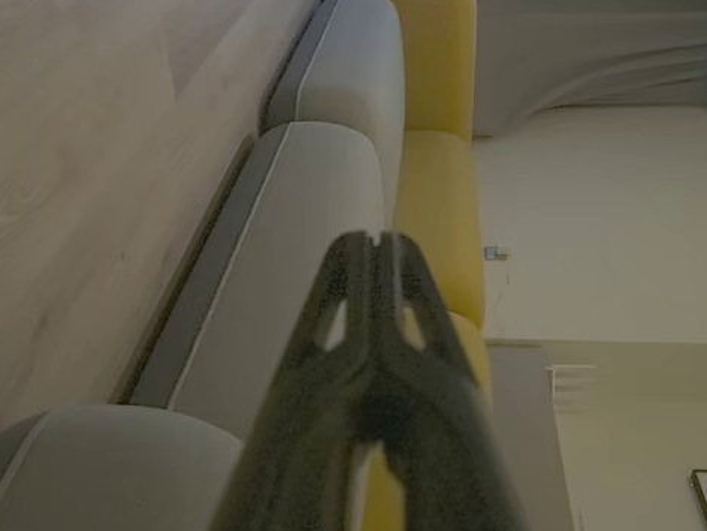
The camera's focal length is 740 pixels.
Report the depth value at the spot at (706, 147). Roughly 365.9 cm.
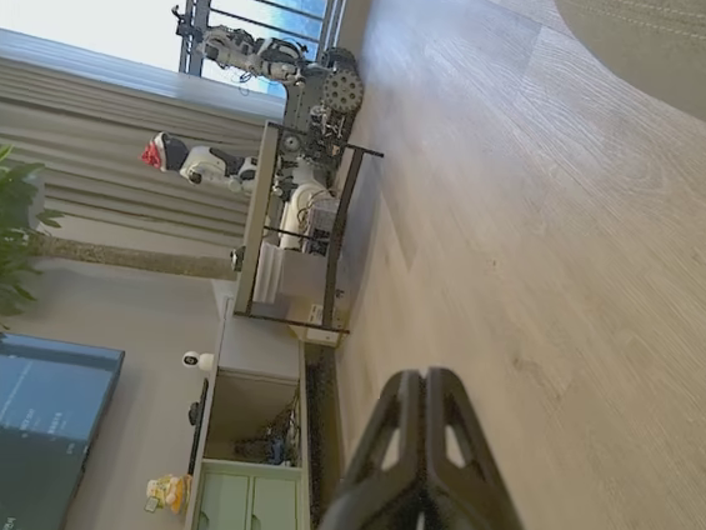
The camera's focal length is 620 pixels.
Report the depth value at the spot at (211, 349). Roughly 300.1 cm.
